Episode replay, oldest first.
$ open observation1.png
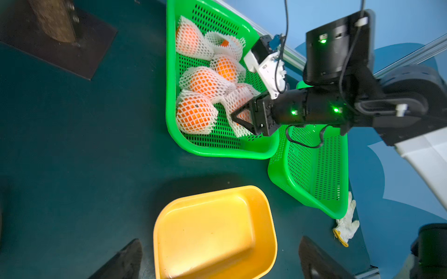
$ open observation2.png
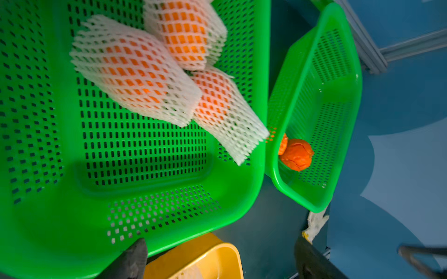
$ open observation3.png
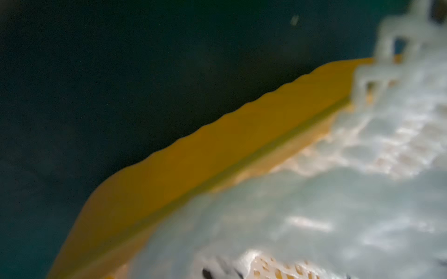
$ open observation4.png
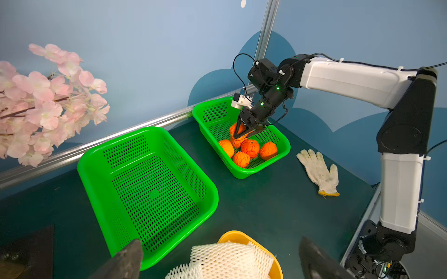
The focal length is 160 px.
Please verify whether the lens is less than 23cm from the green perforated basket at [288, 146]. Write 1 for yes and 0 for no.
0
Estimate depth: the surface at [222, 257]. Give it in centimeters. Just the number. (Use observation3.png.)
6.0
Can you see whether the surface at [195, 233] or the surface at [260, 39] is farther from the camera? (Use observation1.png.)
surface at [195, 233]
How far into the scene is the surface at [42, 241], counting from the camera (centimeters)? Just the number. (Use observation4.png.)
38.1
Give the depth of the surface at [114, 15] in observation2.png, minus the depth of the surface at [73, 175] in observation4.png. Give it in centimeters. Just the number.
-30.4
